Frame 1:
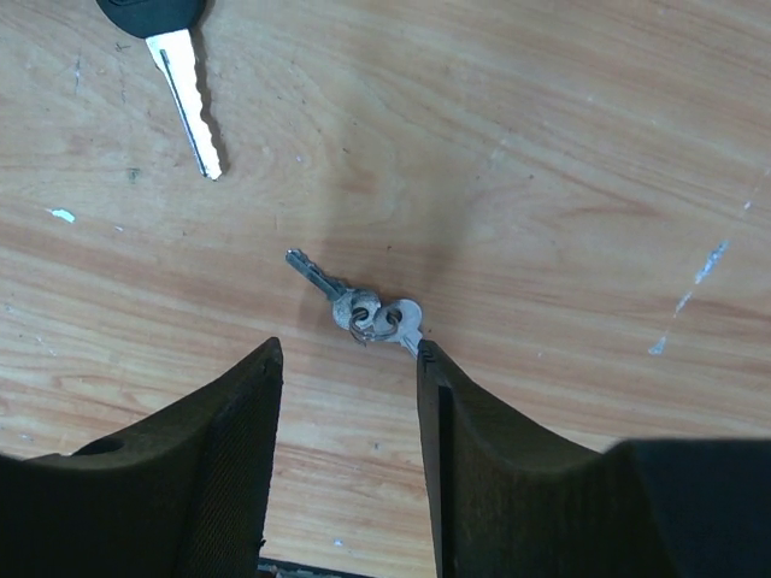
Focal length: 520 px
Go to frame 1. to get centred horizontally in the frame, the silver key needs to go right.
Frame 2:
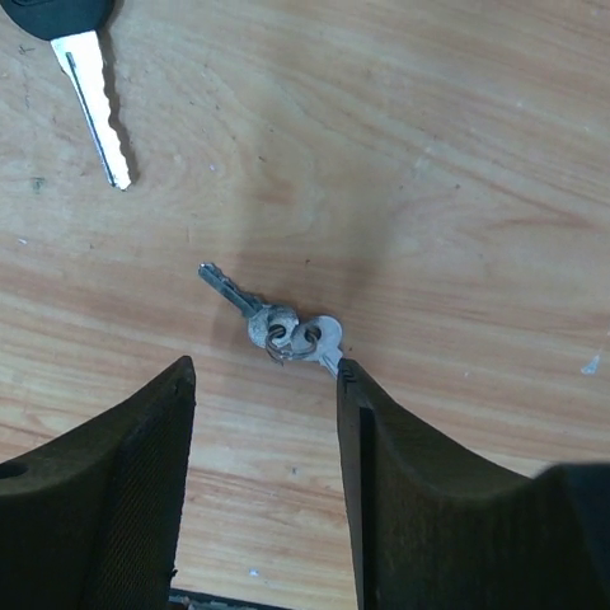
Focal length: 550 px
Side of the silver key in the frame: left.
